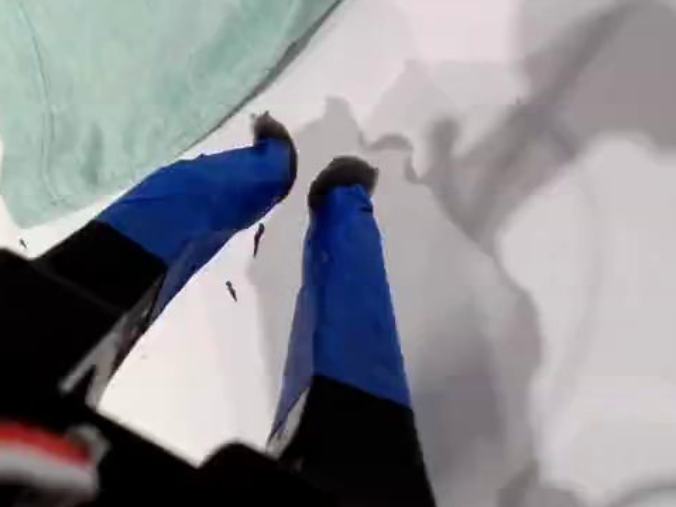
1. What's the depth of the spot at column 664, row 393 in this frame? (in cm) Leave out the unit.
16.6
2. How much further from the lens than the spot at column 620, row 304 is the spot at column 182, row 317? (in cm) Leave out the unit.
6.6
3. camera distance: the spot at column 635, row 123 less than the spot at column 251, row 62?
yes
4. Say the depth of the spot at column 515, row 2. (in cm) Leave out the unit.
16.5
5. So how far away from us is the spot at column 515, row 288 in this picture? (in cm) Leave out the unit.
17.7
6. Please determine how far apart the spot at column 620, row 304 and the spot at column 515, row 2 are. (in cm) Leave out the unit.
7.6
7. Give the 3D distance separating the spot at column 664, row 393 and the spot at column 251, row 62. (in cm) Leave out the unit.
14.0
